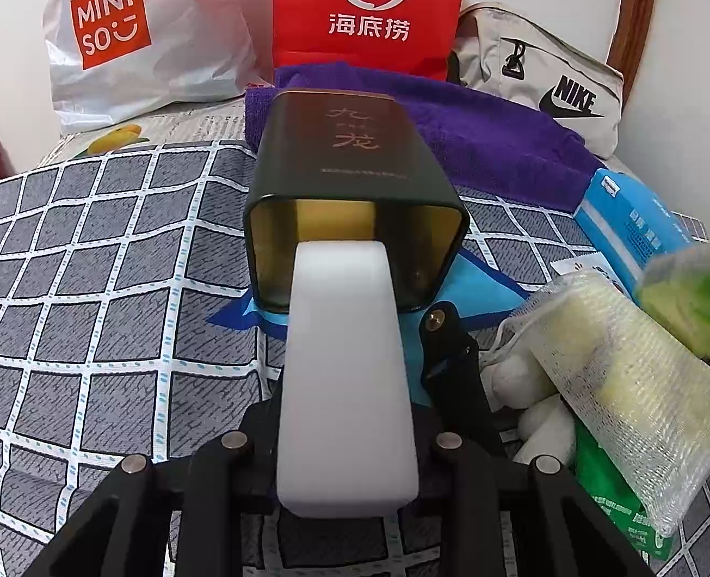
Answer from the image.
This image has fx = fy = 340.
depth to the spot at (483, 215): 8.4 inches
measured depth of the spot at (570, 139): 12.5 inches
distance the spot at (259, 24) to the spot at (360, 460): 18.2 inches
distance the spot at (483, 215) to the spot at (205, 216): 6.9 inches
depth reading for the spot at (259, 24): 12.3 inches
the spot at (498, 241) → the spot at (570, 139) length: 10.3 inches
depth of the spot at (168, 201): 6.7 inches
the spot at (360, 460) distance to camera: 2.5 inches
